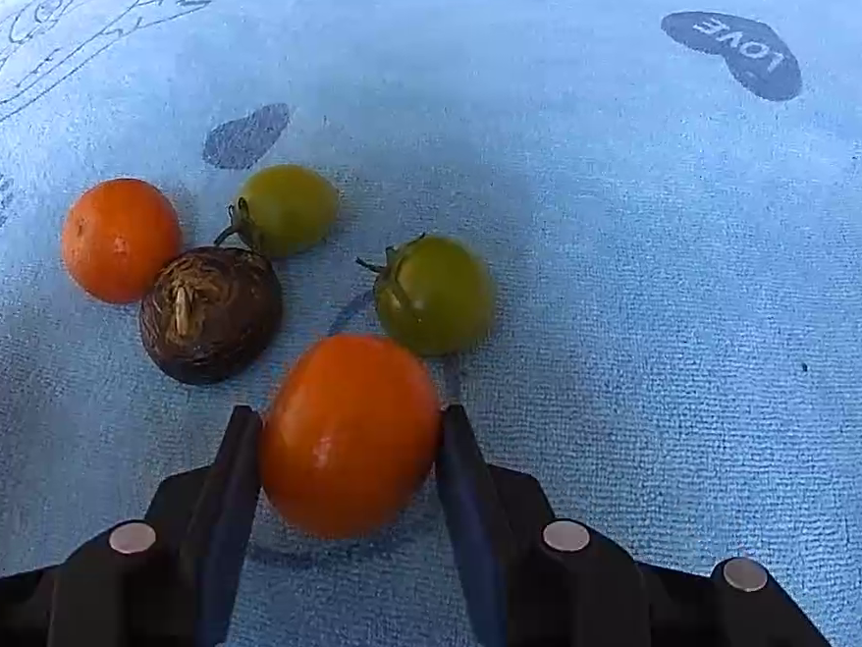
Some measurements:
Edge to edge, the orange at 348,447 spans 3.3 cm.
